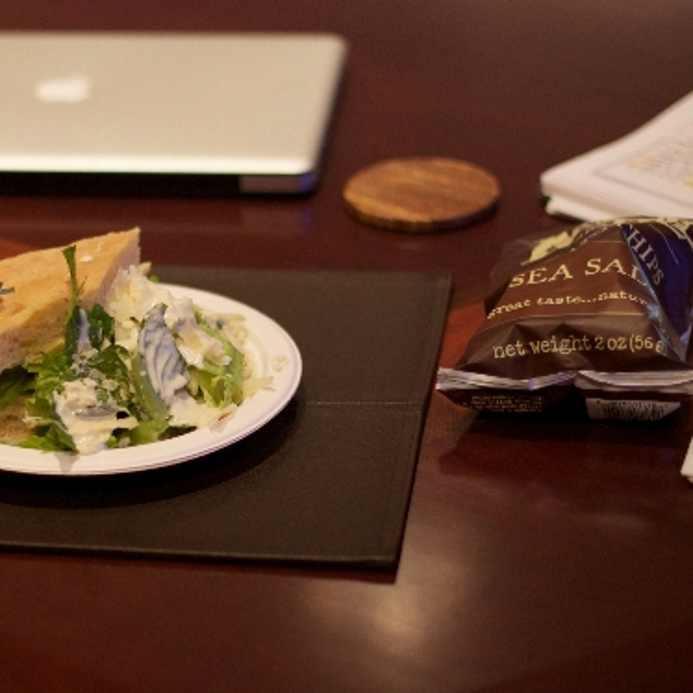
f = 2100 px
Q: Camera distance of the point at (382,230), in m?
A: 1.336
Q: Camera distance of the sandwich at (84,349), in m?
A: 1.068
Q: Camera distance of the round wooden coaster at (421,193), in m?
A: 1.365
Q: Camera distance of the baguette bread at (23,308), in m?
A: 1.081
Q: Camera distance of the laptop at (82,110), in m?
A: 1.418
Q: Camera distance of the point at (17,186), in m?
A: 1.398
